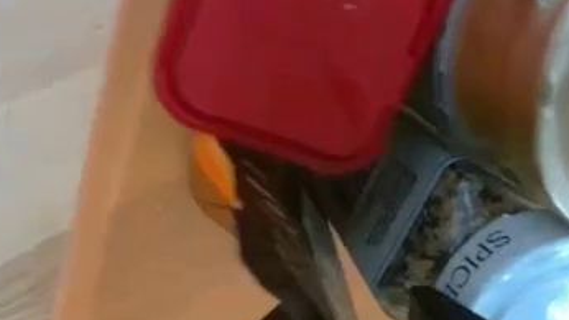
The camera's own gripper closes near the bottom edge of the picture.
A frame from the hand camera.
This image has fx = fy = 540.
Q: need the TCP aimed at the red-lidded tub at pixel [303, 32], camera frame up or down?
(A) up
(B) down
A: A
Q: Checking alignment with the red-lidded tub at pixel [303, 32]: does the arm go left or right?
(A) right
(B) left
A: B
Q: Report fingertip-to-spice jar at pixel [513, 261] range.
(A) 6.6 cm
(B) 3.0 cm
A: B
